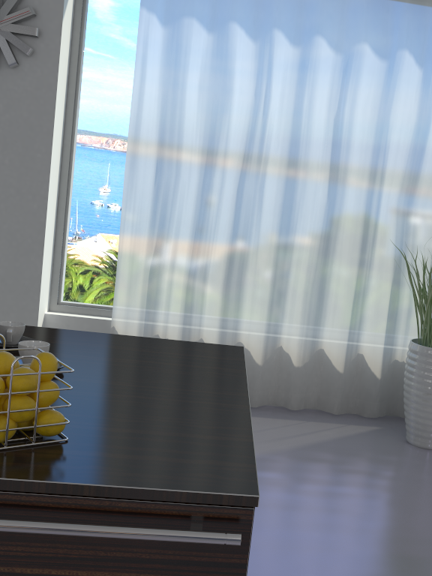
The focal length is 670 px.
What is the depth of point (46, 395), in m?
1.274
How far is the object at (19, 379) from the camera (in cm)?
124.9
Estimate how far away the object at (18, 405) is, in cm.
124.8
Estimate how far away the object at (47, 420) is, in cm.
129.0
